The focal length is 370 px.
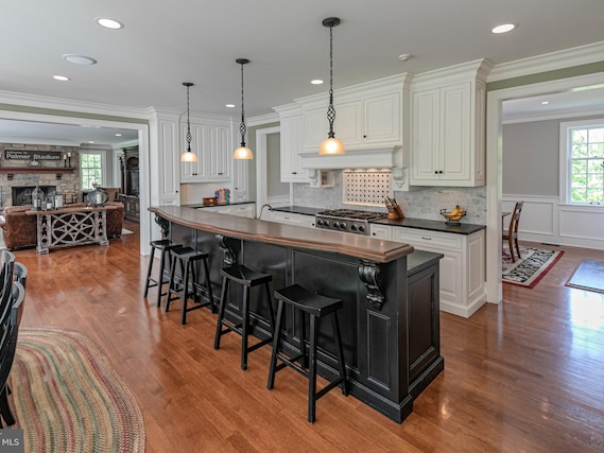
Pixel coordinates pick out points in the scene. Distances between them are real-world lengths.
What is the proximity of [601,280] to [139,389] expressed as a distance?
5.70 metres

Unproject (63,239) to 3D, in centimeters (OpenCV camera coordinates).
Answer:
(-485, 26, 739)

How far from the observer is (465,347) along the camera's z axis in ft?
10.4

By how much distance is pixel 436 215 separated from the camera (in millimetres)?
4628

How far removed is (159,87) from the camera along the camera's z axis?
4.75 meters

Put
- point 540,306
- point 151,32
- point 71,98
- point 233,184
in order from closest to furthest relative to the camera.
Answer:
point 151,32 < point 540,306 < point 71,98 < point 233,184

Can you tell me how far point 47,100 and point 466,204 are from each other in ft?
19.2

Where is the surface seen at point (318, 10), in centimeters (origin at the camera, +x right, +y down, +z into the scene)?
(12, -152, 262)

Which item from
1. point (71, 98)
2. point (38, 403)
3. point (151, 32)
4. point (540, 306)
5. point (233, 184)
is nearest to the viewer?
point (38, 403)

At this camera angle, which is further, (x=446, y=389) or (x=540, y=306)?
(x=540, y=306)

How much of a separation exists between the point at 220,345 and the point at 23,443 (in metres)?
1.47

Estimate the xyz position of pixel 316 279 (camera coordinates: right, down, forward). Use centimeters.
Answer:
(11, 38, 269)

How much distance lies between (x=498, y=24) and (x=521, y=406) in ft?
9.00

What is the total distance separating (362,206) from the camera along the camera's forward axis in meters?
5.39

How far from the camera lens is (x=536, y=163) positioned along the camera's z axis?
7.69 meters

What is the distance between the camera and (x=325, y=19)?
2769 mm

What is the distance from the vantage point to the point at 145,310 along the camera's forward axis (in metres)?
3.98

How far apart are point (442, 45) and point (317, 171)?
2.63 metres

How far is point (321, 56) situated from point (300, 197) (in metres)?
2.94

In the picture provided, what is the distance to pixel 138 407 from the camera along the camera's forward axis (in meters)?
2.30

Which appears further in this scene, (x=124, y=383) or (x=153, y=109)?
(x=153, y=109)

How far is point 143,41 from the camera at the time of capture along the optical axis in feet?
10.3

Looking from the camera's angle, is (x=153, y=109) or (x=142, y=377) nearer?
(x=142, y=377)
